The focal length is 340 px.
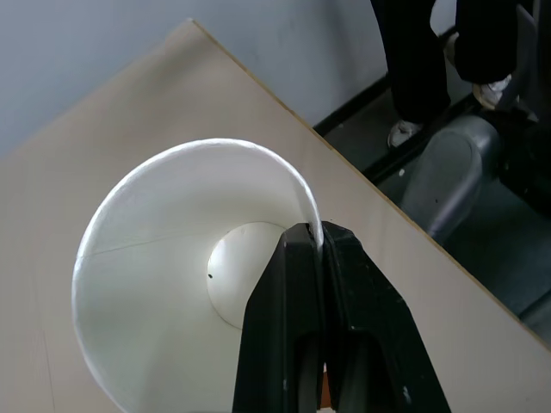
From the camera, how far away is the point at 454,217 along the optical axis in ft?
1.39

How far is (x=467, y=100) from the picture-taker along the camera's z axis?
3.296 feet

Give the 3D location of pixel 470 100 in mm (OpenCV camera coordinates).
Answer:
(582, -323, 1002)

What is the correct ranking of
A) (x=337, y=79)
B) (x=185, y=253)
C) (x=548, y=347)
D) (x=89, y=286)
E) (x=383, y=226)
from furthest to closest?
(x=337, y=79) > (x=383, y=226) > (x=548, y=347) > (x=185, y=253) > (x=89, y=286)

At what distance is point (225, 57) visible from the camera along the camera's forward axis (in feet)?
1.50

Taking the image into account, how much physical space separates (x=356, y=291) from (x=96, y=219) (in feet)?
0.23

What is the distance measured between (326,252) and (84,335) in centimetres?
6.5

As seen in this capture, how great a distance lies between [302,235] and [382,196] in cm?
25.9

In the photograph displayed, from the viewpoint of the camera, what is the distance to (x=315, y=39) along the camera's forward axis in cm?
86.5

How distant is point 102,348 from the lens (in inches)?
3.42

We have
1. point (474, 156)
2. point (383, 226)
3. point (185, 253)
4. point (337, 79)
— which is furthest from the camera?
point (337, 79)

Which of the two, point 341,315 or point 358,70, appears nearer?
point 341,315

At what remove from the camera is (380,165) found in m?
1.02

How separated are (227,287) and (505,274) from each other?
3.045 ft

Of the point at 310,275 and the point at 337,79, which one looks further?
the point at 337,79

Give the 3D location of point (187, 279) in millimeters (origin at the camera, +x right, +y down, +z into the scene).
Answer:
(-36, 29, 137)

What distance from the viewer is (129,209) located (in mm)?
99

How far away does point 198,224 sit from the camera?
0.13 m

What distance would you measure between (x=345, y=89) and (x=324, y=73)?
0.366 feet

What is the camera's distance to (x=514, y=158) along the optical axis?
1.233 feet

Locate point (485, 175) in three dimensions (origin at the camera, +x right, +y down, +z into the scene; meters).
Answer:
(0.240, -0.037, 0.384)

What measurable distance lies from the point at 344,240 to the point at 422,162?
0.40m

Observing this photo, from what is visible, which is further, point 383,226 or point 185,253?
point 383,226
